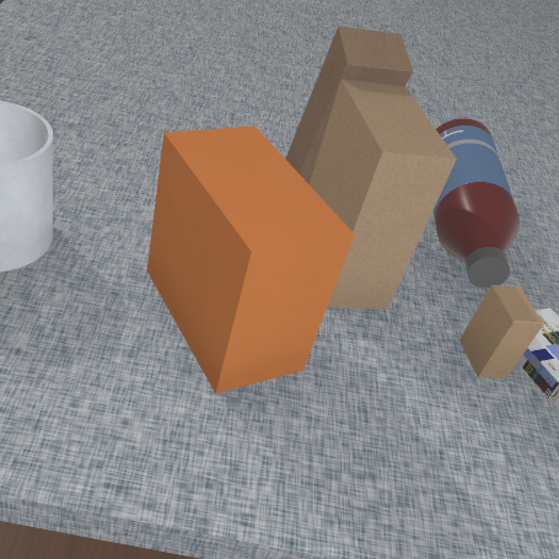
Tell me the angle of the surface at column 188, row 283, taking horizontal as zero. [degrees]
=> 90°.
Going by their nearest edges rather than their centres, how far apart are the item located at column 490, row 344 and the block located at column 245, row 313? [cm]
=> 12.5 centimetres.
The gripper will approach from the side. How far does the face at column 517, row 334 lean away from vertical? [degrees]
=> 0°.
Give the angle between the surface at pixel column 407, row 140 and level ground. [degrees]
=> 0°.
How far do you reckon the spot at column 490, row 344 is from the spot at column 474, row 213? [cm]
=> 12.4 centimetres.
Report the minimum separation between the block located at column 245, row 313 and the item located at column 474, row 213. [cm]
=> 15.7 centimetres.
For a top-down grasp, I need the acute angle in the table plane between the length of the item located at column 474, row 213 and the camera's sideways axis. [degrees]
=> 85°.
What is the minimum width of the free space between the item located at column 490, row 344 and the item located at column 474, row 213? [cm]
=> 4.2 centimetres.
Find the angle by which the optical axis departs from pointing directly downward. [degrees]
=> 52°.
